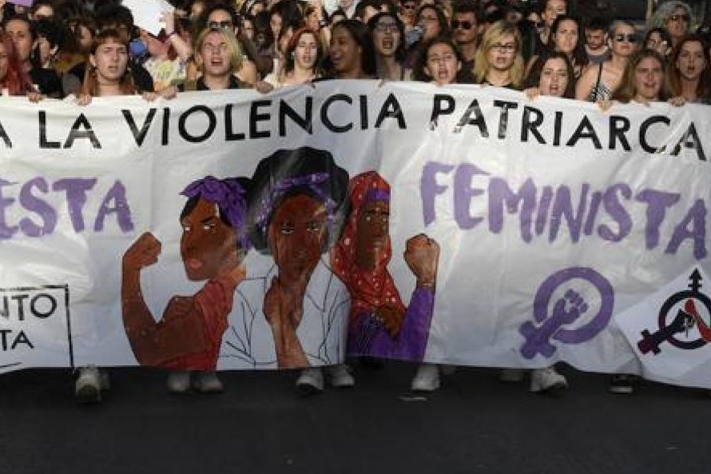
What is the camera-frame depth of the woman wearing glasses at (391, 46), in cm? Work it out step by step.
Edges: (383, 12), (393, 80)
Real size across the line of sight ≈ 39.6 cm
Size in pixels = √((393 - 383)² + (80 - 12)²) = 69 px
Focal length ≈ 2000 px
Depth = focal length × real size / size in pixels = 2000 × 39.6 / 69 = 1147.8 cm
